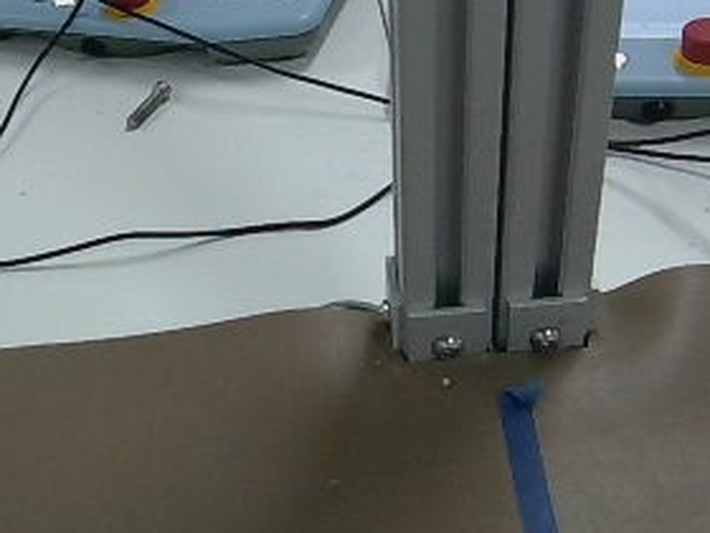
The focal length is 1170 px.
What's the range from the camera to the spot at (488, 465)? Round it. Spell it out. Thirty-seven centimetres.
Which sits closer to the camera, the spot at (54, 394) or the spot at (21, 130), in this frame? The spot at (54, 394).
What's the distance to the spot at (135, 163) from the camera position? Round it. Spell it out. Sixty-nine centimetres.
What's the z-distance of the spot at (477, 171) from the camera? Round it. Spell it out. Thirty-five centimetres.
depth from camera for the spot at (371, 488)
Round it. Spell it out. Thirty-six centimetres.
